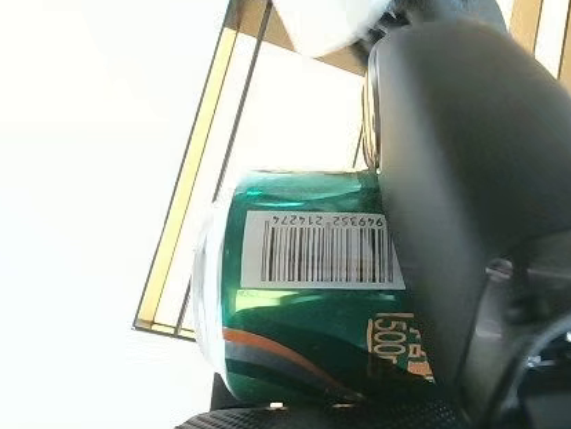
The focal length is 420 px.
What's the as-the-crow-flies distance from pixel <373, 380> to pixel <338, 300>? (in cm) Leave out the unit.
1.6
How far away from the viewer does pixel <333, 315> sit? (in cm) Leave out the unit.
7.0
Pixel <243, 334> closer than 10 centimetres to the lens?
yep
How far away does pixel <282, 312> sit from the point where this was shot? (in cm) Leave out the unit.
7.2
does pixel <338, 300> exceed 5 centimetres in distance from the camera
yep
